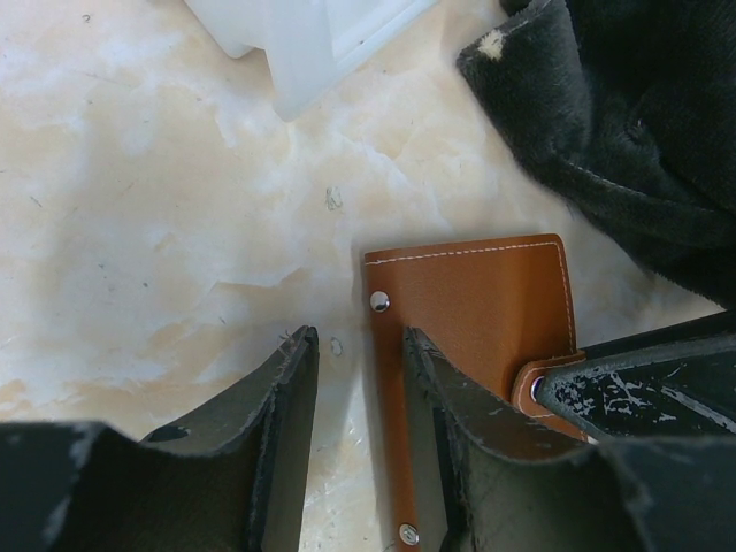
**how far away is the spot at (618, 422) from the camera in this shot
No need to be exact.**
~152 millimeters

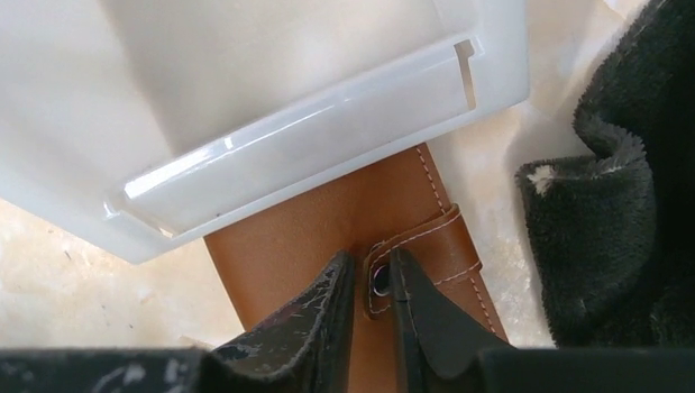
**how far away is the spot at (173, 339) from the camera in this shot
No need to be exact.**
~170 millimeters

